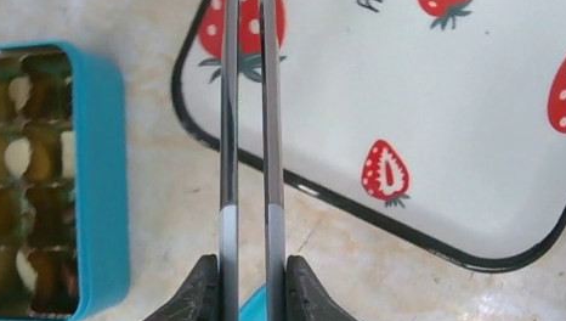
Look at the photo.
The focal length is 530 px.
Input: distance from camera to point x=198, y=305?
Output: 0.101 m
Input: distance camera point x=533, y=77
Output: 0.329 m
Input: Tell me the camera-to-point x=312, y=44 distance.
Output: 0.357 m
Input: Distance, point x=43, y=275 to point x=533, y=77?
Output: 0.350 m
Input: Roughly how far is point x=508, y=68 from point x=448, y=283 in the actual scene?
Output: 0.140 m
